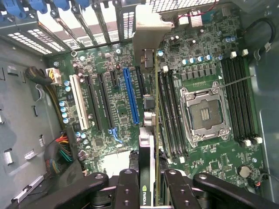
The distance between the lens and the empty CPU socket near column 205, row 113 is 289 mm.
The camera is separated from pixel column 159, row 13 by 244 mm.
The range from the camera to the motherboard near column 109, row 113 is 272 mm.
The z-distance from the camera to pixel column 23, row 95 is 201 mm.
